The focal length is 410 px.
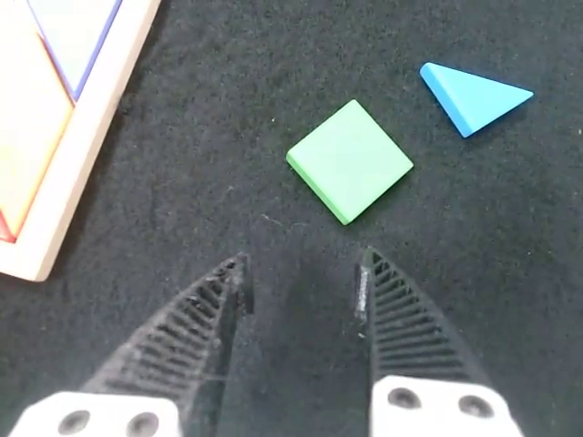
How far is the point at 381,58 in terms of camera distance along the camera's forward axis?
0.572 feet

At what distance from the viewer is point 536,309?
16.5cm

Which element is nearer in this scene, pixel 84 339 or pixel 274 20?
pixel 84 339

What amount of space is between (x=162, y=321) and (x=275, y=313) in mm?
61

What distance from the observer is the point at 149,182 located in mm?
156

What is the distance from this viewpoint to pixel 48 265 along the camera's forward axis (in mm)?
146

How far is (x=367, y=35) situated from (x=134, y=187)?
0.114m

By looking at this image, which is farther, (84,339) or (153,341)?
(84,339)

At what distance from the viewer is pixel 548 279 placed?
0.167 metres

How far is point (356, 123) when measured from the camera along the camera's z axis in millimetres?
159

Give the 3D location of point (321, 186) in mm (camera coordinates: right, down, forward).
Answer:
(13, -10, 154)

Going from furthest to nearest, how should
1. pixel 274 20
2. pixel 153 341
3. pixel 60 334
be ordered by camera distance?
pixel 274 20 → pixel 60 334 → pixel 153 341

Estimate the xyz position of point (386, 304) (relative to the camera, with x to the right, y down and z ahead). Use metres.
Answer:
(0.026, 0.024, 0.106)

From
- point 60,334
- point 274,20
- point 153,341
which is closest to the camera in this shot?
point 153,341

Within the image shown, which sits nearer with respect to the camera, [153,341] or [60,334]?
[153,341]

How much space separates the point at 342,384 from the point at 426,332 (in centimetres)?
6.7

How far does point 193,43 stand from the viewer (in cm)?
16.6

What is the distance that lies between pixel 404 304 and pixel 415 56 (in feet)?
0.382

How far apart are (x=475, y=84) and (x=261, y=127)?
0.293 ft

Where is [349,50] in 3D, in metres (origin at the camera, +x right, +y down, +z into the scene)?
(0.026, -0.068, 0.173)

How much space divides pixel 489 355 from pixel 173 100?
0.515 ft

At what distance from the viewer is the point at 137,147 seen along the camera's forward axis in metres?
0.157

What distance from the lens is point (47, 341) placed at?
14.4 cm
